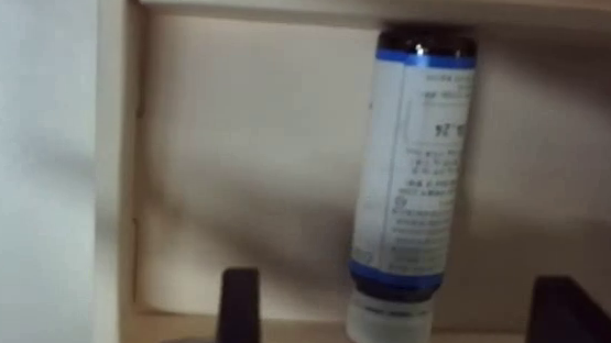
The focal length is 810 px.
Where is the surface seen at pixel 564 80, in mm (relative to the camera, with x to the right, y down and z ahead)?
(67, -23, 217)

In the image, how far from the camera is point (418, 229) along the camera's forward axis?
20.3 cm

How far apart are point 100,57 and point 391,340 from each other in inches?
4.01

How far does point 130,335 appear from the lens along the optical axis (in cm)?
20.4

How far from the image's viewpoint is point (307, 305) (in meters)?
0.223

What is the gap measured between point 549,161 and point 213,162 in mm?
90

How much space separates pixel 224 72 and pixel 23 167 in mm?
59

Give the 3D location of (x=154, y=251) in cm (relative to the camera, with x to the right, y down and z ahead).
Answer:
(-4.1, 2.2, 21.6)

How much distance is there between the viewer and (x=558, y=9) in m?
0.196

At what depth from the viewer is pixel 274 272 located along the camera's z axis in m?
0.220

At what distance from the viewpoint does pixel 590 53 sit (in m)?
0.216

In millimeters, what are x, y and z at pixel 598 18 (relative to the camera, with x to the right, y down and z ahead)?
(68, -35, 196)

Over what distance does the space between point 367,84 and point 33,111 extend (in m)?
0.087

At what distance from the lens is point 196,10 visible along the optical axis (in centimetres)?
19.2

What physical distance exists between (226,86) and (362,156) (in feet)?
0.132

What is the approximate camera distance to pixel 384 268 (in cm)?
20.5

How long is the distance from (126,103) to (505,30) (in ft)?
0.305

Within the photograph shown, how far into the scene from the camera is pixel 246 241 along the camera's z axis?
0.218 m
